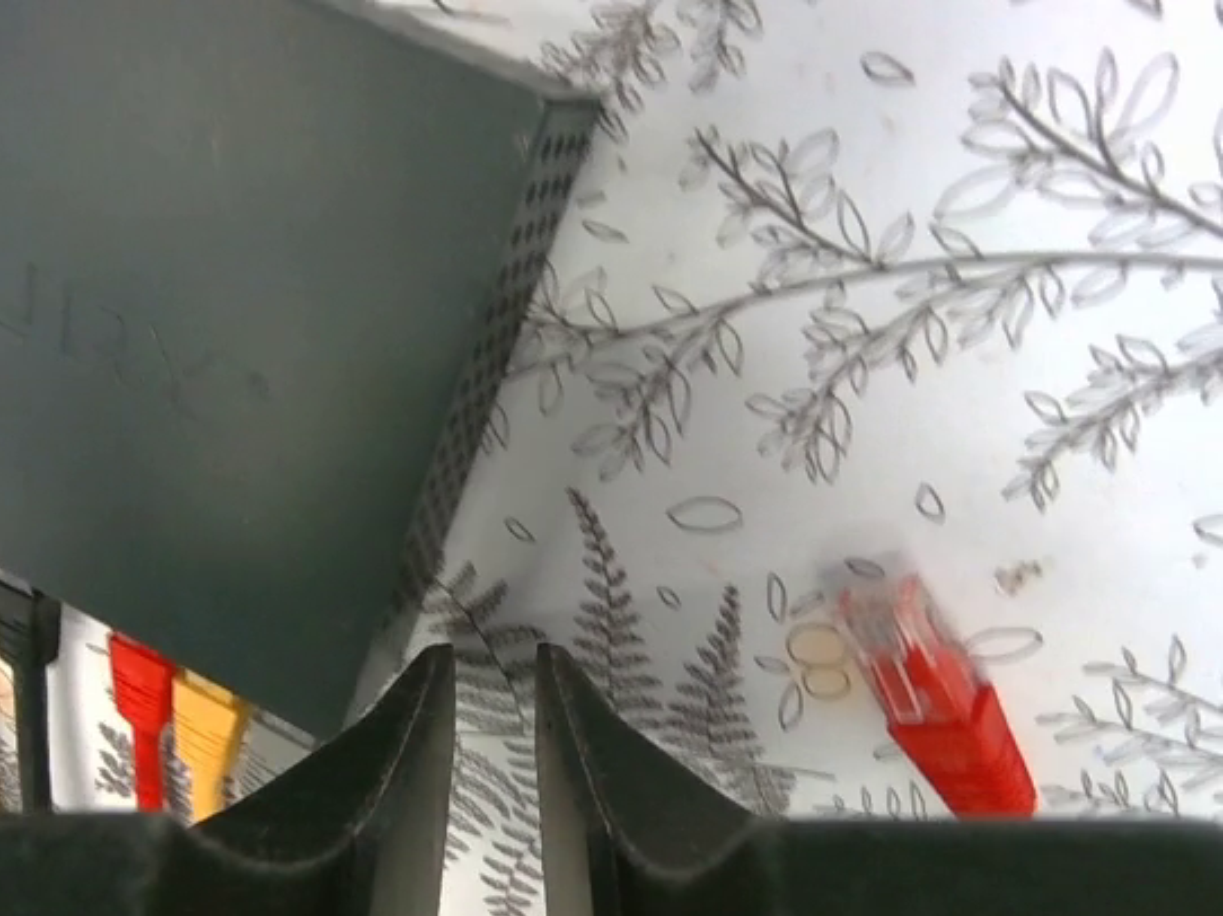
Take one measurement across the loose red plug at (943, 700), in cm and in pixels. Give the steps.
True size ~ 1.5 cm
Opposite edges: (888, 724), (987, 682)
Size in the image = sqrt((987 - 888)**2 + (724 - 682)**2) = 108 px
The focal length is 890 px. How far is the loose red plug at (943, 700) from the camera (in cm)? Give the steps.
Distance from the camera = focal length * true size / size in the image = 890 * 1.5 / 108 = 12.4 cm
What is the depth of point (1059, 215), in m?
0.10
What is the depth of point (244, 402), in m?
0.12
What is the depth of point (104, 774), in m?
0.21
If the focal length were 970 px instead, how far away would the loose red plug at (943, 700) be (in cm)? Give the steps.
Distance from the camera = focal length * true size / size in the image = 970 * 1.5 / 108 = 13.5 cm
